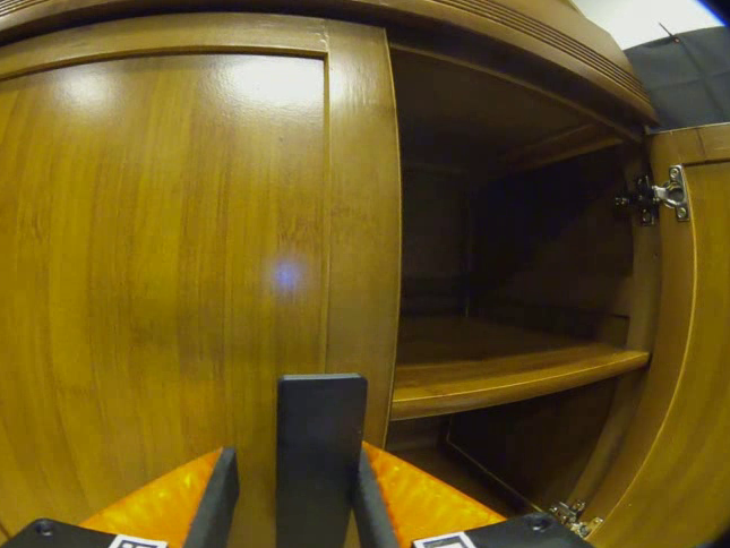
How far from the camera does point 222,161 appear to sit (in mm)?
132

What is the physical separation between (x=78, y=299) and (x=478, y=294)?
520mm

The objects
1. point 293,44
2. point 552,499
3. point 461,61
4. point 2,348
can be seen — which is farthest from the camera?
point 552,499

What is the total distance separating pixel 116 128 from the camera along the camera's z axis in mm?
115

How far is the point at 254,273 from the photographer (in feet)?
0.453

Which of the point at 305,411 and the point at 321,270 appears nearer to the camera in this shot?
the point at 305,411

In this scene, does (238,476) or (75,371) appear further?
(238,476)

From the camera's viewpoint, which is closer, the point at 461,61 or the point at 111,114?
the point at 111,114

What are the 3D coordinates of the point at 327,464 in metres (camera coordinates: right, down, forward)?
(-0.011, 0.081, 0.118)

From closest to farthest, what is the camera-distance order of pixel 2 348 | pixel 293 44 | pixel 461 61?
pixel 2 348 → pixel 293 44 → pixel 461 61

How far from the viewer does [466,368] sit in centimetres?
24.0

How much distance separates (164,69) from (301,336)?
0.151m

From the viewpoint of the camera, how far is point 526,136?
0.319 meters

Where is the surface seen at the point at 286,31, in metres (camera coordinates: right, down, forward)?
(-0.030, -0.138, 0.139)

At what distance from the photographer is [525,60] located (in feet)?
0.625

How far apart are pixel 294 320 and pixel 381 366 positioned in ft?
0.150

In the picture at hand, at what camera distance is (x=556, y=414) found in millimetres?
364

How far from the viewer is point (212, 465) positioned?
0.111 m

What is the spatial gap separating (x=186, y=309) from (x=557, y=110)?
30.3cm

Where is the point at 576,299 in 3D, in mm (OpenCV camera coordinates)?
(242, 29, 360)

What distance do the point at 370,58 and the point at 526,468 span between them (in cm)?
51.6

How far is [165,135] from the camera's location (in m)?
0.123

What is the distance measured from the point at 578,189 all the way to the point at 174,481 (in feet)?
1.463
